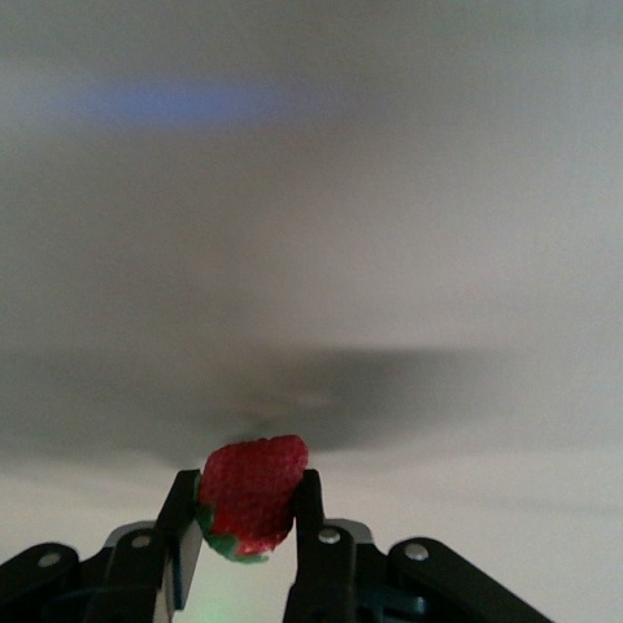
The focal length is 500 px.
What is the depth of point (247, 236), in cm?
12.0
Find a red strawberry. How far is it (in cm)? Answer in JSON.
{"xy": [249, 479], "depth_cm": 14.2}
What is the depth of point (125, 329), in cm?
14.2
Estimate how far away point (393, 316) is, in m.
0.13
